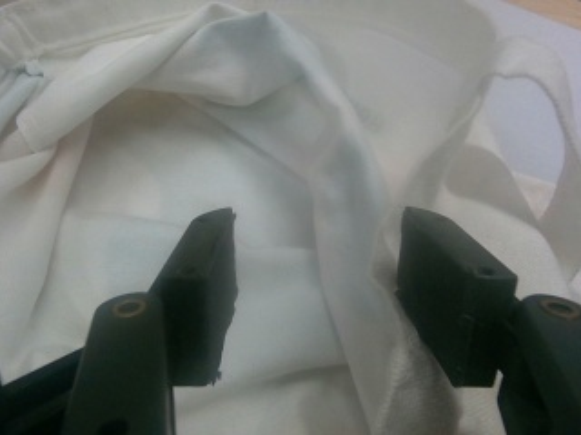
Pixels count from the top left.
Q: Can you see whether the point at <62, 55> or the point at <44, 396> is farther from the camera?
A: the point at <62, 55>
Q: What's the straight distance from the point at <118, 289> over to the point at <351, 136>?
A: 11.6 cm
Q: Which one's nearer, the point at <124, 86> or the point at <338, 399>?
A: the point at <338, 399>
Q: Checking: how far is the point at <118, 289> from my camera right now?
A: 16.9 cm
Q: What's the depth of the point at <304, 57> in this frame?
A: 18.5 cm
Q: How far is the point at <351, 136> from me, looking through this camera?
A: 14.8 cm
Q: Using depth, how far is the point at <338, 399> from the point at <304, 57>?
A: 14.9 cm
